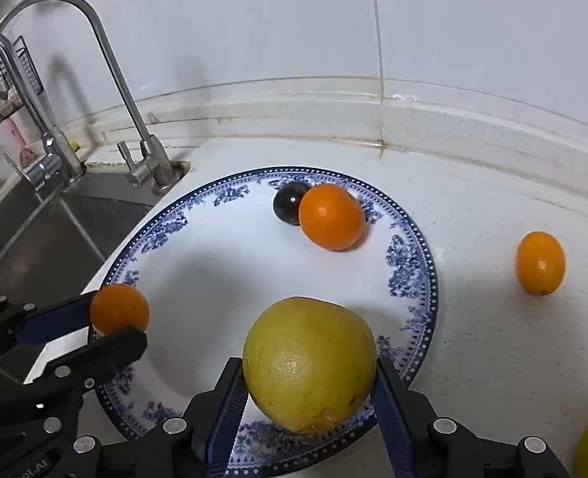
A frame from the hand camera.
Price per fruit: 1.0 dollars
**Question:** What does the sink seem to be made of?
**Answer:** The sink seems to be made of metal.

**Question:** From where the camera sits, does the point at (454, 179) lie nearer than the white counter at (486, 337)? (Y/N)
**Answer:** N

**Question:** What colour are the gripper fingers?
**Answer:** Mostly black.

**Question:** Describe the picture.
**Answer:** Black robot grippers hold fruit over a blue-and-white patterned plate on a kitchen counter, beside a sink with taps.

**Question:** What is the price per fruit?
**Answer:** The price per fruit is 1.0 dollars.

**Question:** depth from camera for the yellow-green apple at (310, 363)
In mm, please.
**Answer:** about 87 millimeters

